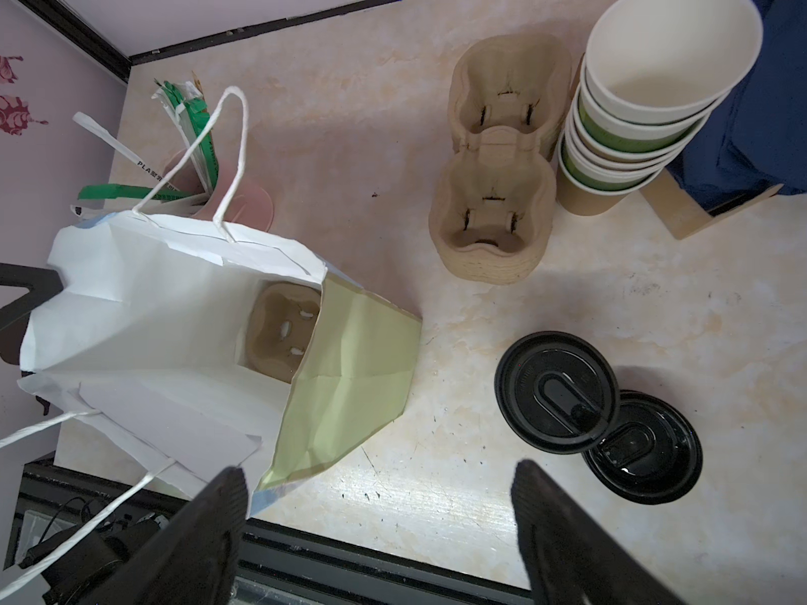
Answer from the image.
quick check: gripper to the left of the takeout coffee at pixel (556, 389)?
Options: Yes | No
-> Yes
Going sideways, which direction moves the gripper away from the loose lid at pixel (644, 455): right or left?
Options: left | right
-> left
